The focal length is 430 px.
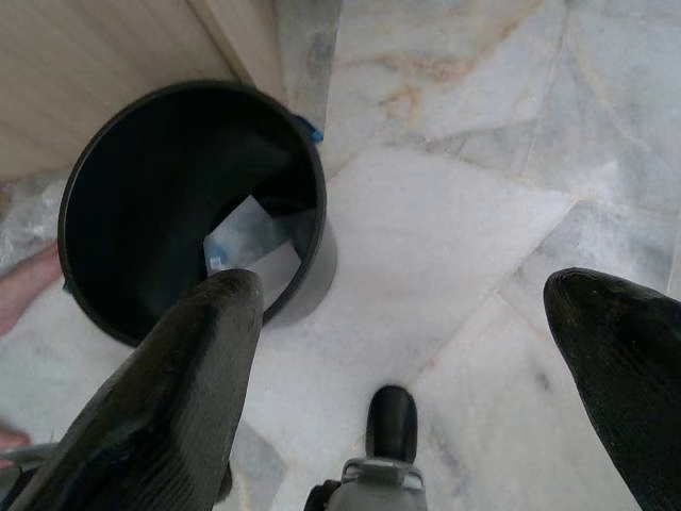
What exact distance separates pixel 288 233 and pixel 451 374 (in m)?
0.336

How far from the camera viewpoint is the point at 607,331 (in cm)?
7.6

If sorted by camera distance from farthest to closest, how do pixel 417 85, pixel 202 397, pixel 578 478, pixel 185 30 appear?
pixel 417 85
pixel 578 478
pixel 185 30
pixel 202 397

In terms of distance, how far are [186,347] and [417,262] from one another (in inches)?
24.75

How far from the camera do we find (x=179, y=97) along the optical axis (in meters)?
0.477

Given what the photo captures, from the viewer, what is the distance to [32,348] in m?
0.760

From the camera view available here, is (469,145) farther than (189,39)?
Yes

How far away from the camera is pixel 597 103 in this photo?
677mm

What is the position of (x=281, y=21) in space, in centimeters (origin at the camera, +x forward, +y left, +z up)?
(75.6, 9.8, 40.1)

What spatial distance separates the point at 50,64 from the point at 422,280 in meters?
0.553

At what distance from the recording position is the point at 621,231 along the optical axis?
2.141ft

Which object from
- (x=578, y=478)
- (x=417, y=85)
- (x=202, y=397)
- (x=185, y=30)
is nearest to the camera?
(x=202, y=397)

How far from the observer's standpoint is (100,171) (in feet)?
1.586

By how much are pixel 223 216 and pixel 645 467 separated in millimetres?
714

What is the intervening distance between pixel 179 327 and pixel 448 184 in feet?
2.174

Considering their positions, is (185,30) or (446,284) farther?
(446,284)

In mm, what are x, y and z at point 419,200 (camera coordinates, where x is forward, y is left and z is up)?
(691, -131, 80)

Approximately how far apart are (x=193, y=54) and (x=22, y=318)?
59.0cm

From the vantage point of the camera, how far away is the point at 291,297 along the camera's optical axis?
407 millimetres

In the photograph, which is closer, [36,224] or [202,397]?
[202,397]

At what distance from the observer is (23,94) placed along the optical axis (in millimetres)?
534

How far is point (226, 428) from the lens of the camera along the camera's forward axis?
0.077 metres

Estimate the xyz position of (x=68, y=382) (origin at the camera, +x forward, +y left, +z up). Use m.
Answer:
(0.742, 0.460, -0.226)
